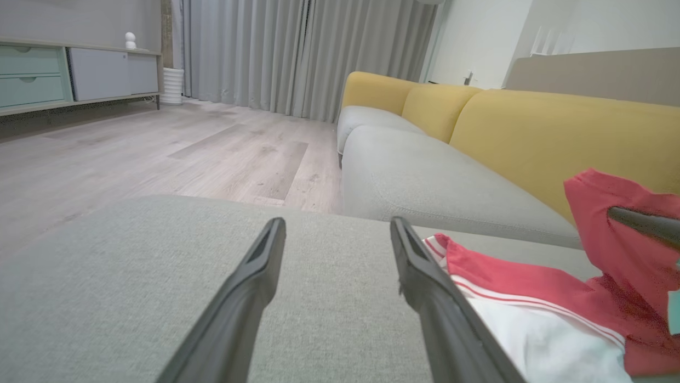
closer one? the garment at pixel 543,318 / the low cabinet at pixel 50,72 the garment
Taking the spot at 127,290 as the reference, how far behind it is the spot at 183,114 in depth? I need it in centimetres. 224 cm
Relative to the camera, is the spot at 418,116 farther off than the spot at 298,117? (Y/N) N
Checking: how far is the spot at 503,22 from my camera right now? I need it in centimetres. 179 cm
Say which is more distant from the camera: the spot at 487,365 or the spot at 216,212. the spot at 216,212
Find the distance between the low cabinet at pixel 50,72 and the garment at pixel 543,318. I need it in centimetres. 230 cm
